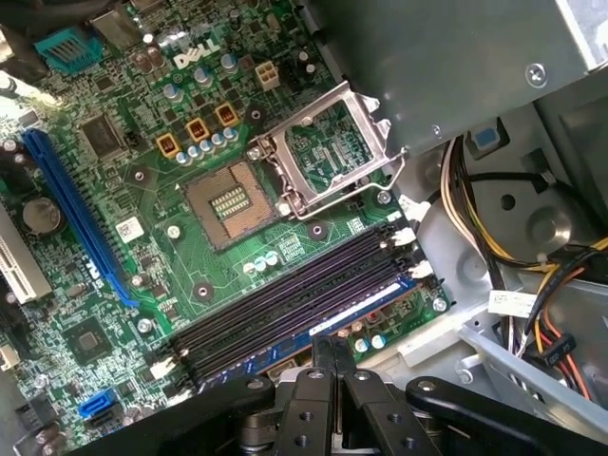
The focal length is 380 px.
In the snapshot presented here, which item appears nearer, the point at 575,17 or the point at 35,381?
the point at 575,17

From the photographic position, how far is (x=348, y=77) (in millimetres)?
220

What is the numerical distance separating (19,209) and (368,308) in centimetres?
20.0

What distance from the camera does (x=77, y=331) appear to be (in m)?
0.214

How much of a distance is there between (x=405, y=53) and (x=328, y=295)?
0.424 feet

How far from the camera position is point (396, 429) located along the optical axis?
0.268ft

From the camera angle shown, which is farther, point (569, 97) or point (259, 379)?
point (569, 97)

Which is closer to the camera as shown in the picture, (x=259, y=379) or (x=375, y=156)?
(x=259, y=379)

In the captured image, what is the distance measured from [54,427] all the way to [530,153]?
1.079 feet

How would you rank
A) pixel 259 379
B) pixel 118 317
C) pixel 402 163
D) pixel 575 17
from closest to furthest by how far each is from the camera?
1. pixel 575 17
2. pixel 259 379
3. pixel 402 163
4. pixel 118 317

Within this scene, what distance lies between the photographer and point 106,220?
8.42 inches

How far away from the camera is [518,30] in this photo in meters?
0.090

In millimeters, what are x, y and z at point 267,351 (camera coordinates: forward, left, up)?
(208, 21, -66)

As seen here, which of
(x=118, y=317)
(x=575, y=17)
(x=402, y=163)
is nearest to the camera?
(x=575, y=17)

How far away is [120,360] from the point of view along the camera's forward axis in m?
0.217

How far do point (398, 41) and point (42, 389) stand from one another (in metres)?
0.261

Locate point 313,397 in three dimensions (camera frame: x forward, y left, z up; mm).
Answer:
(97, -2, -43)

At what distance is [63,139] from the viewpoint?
211mm

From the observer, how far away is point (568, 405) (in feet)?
0.448

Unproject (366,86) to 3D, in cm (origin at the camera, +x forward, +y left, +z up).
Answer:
(20.0, -3.3, 7.8)

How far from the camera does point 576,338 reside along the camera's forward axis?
204 mm

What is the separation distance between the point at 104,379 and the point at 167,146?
14.0 cm

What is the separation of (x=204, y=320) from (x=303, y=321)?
5.6 centimetres
